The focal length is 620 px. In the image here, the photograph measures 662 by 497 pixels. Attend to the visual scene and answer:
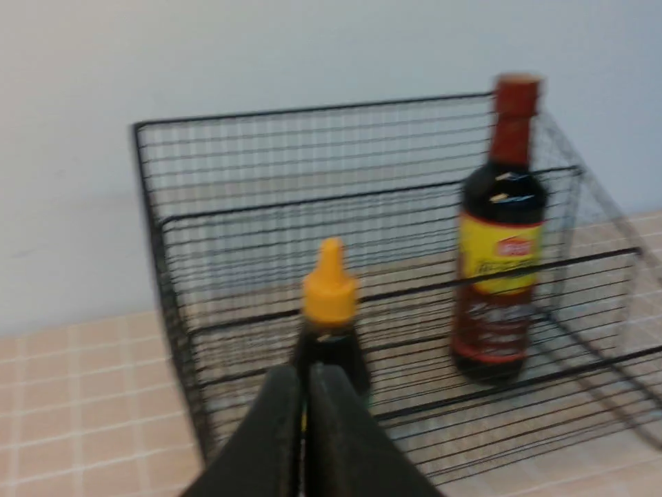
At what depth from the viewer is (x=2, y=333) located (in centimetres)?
61.5

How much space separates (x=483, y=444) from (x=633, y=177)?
556 mm

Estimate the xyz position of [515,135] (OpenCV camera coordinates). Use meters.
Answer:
(0.127, -0.078, 0.442)

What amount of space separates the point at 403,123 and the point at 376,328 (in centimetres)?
22.8

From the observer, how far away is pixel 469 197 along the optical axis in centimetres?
46.5

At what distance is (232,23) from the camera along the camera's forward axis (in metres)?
0.57

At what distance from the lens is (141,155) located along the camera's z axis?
1.526 feet

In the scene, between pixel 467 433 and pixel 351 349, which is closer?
pixel 351 349

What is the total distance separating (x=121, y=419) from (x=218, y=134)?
282 millimetres

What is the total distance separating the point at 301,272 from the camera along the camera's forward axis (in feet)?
2.35

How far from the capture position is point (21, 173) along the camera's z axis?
552mm

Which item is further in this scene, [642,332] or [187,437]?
[642,332]

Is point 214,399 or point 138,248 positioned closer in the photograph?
point 214,399

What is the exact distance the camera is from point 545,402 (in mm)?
550

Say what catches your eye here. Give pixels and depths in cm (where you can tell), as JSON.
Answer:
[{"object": "rack", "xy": [387, 289]}, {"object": "short bottle", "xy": [329, 310], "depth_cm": 35.0}, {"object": "tall bottle", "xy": [500, 234], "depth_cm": 45.8}]

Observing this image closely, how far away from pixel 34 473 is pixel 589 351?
1.652 ft

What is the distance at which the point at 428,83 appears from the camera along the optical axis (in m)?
0.69

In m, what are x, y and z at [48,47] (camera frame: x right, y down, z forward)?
(-0.238, -0.169, 0.516)
